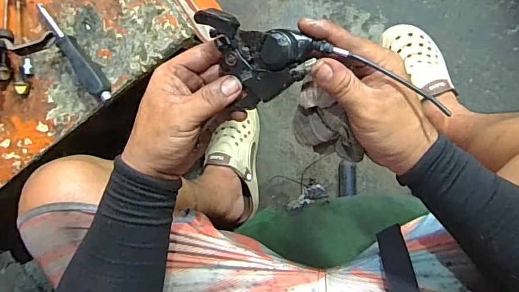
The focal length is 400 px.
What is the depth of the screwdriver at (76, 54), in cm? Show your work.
Edges: (40, 3), (106, 101)
Real size parallel to the image plane ≈ 14.4 cm
Size in the image = √((106 − 40)² + (101 − 3)²) = 118 px
Distance = focal length × real size / size in the image = 400 × 14.4 / 118 = 48.8 cm
